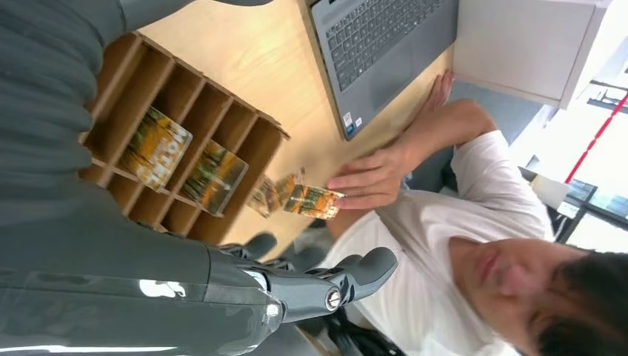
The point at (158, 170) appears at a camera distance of 9 inches.
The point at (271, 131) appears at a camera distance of 11 inches.
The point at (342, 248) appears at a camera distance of 20 inches.
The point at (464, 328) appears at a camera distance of 17 inches.
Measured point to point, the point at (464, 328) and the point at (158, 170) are 17 inches apart.
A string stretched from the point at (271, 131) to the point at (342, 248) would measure 11 inches.
